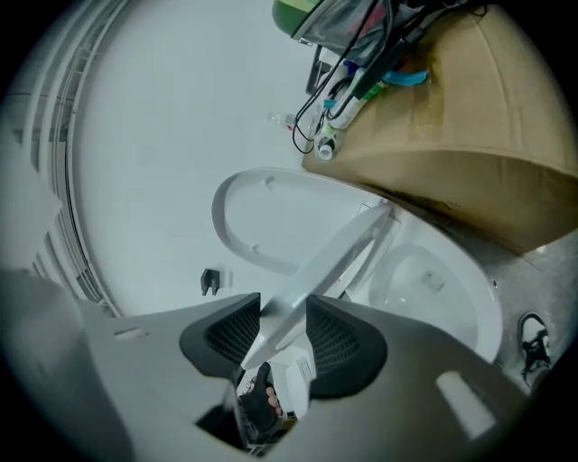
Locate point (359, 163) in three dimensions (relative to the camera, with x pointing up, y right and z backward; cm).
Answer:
(13.7, 15.4, -25.3)

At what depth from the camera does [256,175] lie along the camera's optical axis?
1.299ft

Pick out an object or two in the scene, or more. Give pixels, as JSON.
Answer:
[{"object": "white plastic toilet seat", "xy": [348, 246]}]

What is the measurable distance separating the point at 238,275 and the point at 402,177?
94.2 centimetres

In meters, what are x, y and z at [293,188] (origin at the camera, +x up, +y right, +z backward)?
(0.126, 0.019, -0.412)

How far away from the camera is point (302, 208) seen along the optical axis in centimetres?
44.1

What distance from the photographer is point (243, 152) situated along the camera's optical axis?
1.869ft

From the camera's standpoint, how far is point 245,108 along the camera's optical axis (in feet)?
1.599

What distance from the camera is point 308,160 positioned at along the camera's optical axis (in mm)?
542

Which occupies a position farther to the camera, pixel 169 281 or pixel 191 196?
pixel 169 281

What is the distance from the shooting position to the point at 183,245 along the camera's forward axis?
717 millimetres

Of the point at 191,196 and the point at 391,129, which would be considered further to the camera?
the point at 191,196

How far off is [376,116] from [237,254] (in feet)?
1.861

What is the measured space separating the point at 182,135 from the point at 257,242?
25.02 inches

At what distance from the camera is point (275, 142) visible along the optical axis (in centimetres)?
56.7

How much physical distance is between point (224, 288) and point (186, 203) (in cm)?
62.8

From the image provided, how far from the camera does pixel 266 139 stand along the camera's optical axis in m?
0.558

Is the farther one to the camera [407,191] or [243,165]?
[243,165]
